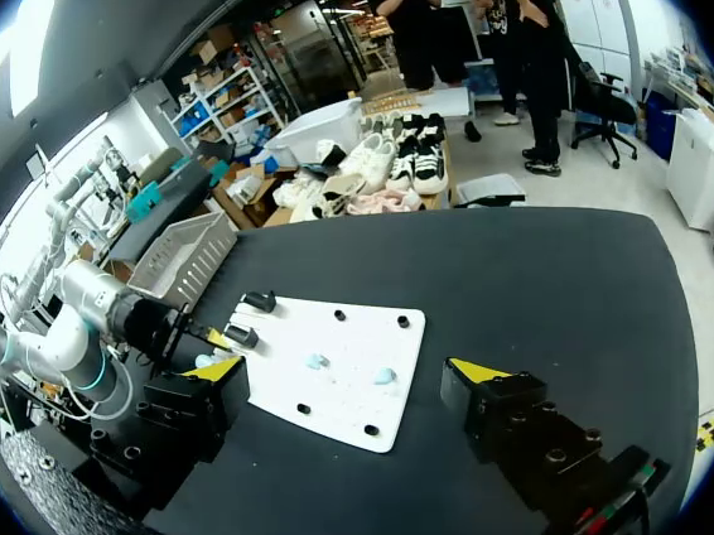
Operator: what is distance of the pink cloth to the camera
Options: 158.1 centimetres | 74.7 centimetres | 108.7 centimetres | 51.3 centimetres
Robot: 74.7 centimetres
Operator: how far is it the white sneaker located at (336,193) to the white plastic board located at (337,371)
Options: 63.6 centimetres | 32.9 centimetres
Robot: 63.6 centimetres
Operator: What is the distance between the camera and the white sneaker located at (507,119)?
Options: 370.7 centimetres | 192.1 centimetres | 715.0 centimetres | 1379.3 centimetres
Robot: 192.1 centimetres
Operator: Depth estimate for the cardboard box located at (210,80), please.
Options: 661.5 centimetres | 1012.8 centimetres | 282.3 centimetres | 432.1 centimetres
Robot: 282.3 centimetres
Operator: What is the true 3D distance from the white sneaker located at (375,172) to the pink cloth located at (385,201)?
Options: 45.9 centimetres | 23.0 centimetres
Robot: 23.0 centimetres
